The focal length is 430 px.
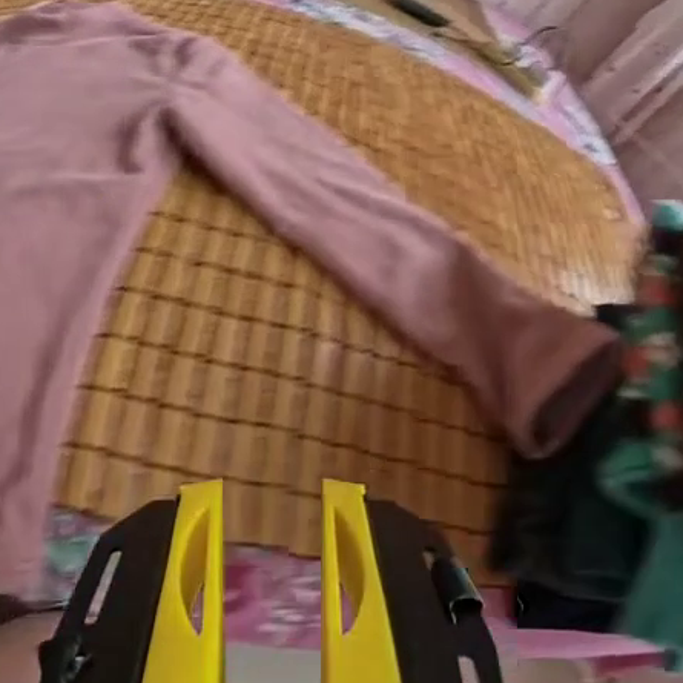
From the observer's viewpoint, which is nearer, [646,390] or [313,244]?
[646,390]

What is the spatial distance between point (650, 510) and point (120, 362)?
1.150ft

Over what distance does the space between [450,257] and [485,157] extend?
11.20 inches

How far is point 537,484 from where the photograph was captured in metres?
0.299

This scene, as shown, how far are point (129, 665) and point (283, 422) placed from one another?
0.233 meters

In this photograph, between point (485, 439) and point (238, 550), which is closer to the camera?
point (238, 550)

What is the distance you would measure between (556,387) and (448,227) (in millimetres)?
190

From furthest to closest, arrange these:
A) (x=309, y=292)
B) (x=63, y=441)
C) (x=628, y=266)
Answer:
(x=628, y=266) > (x=309, y=292) > (x=63, y=441)

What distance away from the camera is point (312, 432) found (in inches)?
11.34

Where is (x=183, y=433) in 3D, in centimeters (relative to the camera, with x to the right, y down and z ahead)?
(-9.9, 5.5, 25.3)

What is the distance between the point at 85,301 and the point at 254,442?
0.494ft

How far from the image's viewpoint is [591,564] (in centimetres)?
23.7

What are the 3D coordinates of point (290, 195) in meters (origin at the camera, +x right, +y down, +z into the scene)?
(-0.040, -0.129, 0.378)

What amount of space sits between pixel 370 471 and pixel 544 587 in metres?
0.164

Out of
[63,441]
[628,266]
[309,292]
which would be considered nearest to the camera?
[63,441]

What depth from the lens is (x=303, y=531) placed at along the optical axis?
0.251 m

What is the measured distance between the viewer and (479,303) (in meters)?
0.382

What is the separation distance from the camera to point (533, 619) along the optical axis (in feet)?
0.894

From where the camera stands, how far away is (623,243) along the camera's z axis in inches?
27.27

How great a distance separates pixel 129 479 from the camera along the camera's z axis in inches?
8.89

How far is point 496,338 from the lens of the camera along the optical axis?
364 mm

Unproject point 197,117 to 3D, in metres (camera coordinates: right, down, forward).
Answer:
(-0.117, -0.208, 0.361)
